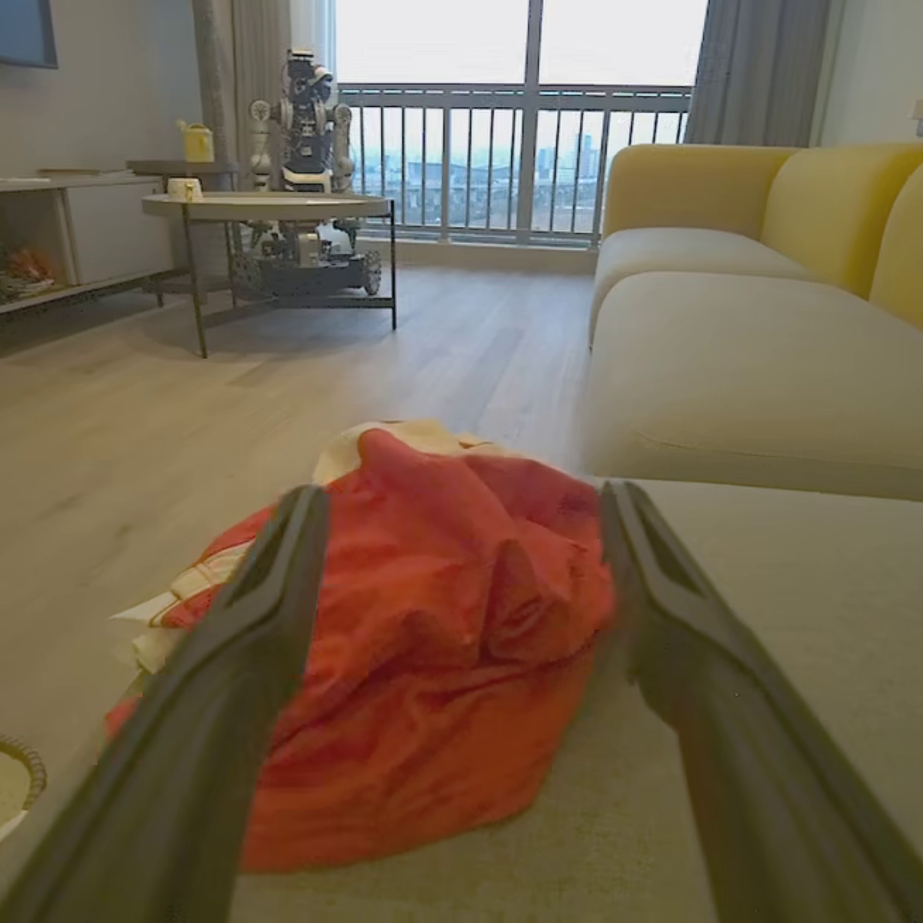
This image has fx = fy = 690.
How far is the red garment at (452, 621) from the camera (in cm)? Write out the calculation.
Real size ≈ 15.6 cm
Edge pixels: (398, 852), (491, 456)
Size in pixels = √((491 − 398)² + (852 − 456)²) = 407 px
Depth = focal length × real size ÷ size in pixels = 690 × 15.6 ÷ 407 = 26.4 cm
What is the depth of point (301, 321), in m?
2.64
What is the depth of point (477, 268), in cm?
398.9
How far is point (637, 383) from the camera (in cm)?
88.2
